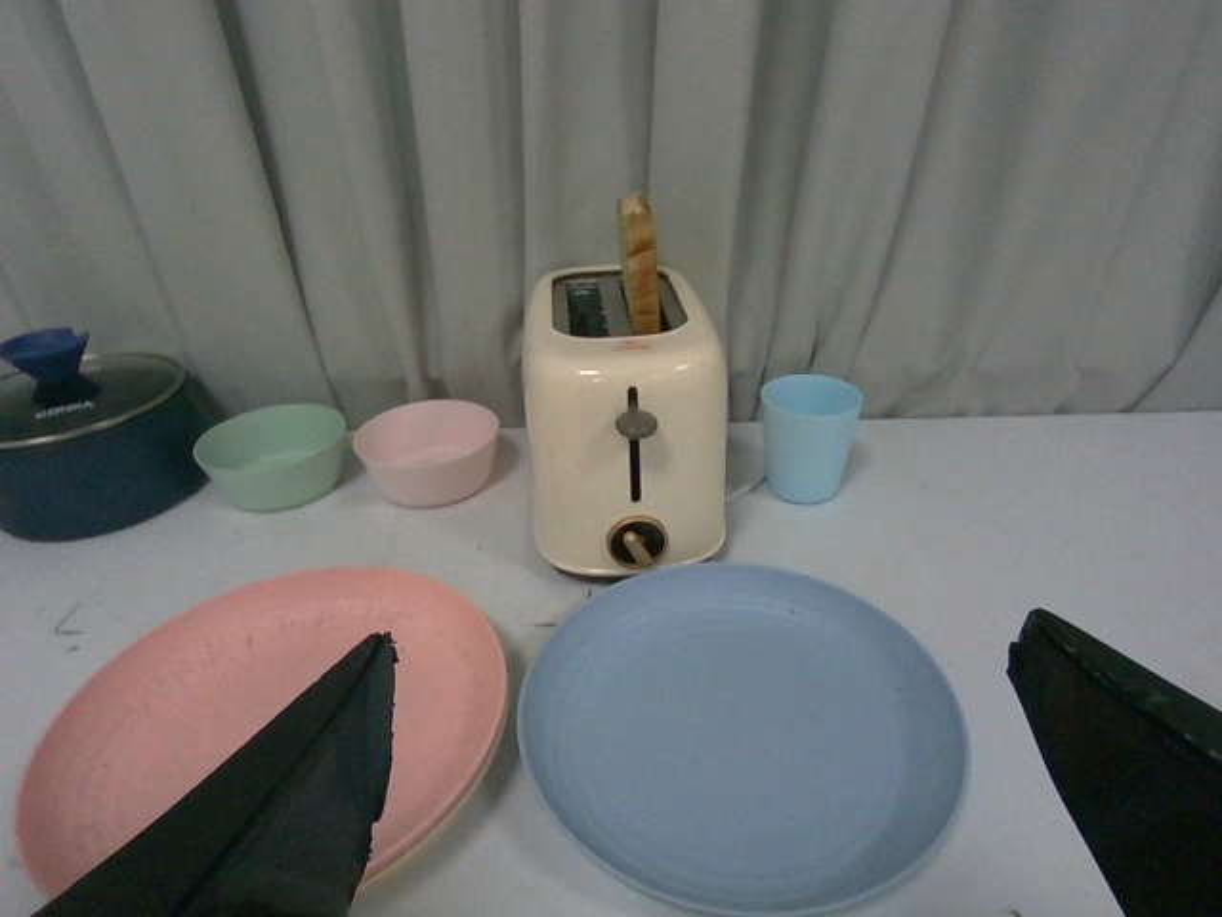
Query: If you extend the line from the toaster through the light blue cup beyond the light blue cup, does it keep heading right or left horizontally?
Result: Right
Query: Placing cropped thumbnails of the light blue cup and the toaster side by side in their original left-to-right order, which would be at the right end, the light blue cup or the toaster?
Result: The light blue cup
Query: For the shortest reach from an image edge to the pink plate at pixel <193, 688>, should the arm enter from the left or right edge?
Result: Left
